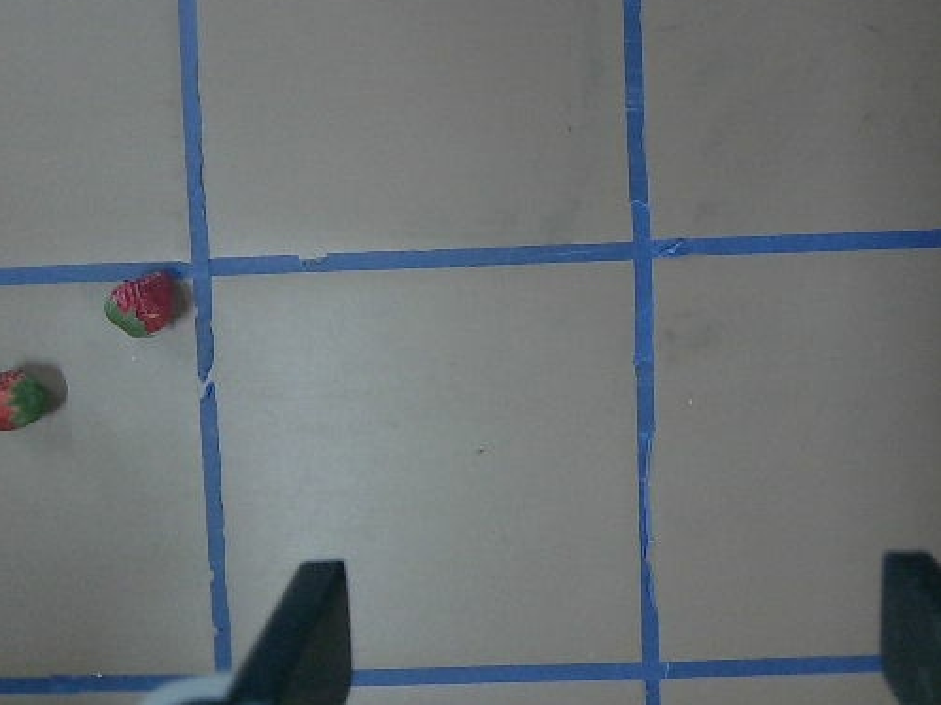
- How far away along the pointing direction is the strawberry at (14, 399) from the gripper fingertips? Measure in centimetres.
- Looks like 29.8 cm.
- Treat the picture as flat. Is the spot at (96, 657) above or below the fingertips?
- The spot at (96, 657) appears below the fingertips in the picture.
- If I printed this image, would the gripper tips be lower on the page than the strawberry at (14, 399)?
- Yes.
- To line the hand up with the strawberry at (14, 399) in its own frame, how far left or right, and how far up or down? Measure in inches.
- You'd move 11.7 in to the left and 1.9 in down.
